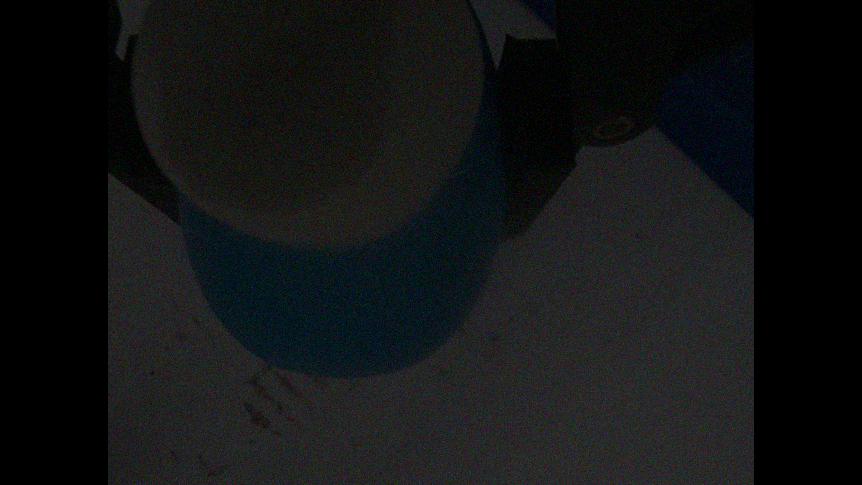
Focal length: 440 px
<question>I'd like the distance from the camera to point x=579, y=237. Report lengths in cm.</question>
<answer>23.6 cm</answer>
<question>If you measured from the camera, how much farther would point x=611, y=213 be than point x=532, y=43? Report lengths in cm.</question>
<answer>16.2 cm</answer>
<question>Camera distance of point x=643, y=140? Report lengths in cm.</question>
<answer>24.5 cm</answer>
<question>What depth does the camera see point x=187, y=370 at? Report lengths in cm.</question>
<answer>21.2 cm</answer>
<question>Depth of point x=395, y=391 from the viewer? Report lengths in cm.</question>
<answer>21.9 cm</answer>
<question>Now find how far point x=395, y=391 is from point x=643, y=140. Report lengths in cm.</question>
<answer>18.8 cm</answer>
